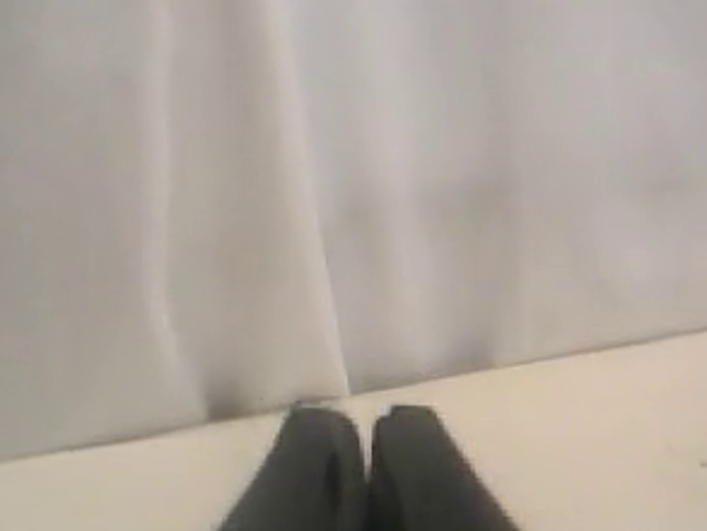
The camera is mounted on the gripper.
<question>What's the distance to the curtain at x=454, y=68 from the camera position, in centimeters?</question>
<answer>About 66.0 cm</answer>
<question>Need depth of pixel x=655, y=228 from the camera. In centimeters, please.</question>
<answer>About 71.4 cm</answer>
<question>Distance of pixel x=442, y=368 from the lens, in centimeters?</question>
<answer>About 73.0 cm</answer>
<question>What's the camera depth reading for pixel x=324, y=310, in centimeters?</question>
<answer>About 69.1 cm</answer>
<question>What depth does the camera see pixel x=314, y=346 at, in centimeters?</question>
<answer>About 70.0 cm</answer>
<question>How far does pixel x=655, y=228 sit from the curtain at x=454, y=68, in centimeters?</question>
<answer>About 16.2 cm</answer>
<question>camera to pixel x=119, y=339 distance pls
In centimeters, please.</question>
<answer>About 69.3 cm</answer>
